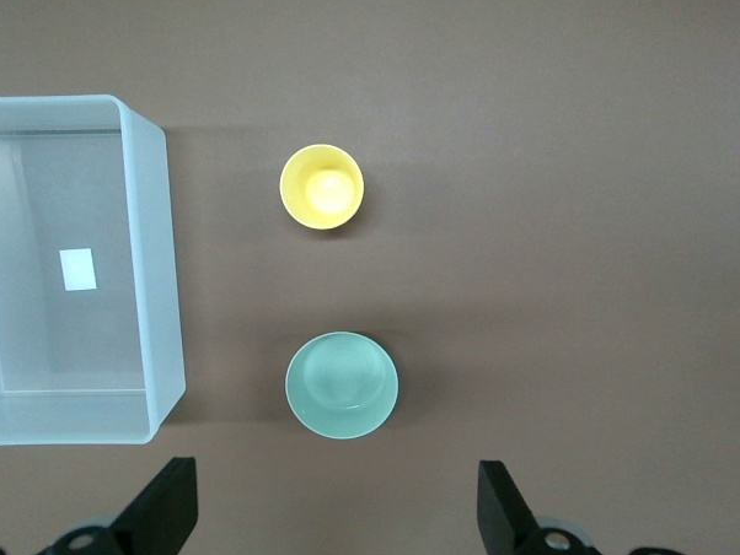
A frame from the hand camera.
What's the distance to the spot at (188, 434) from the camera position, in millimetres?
It's 560 mm away.
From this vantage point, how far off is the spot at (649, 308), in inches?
21.0 in or so.
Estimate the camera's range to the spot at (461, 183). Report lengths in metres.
That's 0.517 m.
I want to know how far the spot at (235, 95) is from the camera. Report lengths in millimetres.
It's 506 mm away.
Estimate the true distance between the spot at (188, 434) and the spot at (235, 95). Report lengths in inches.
Best guess: 15.4 in.
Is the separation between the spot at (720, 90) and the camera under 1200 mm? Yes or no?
Yes.
